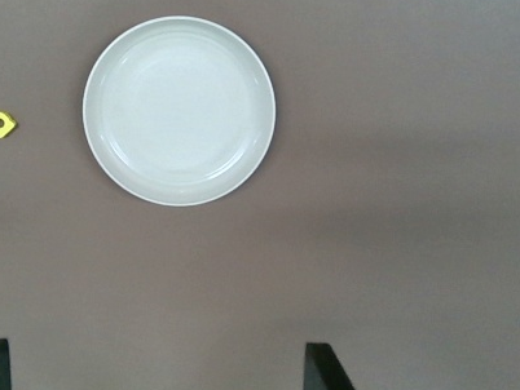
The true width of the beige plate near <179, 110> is 7.8 in.
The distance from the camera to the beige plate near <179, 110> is 21.1 in.
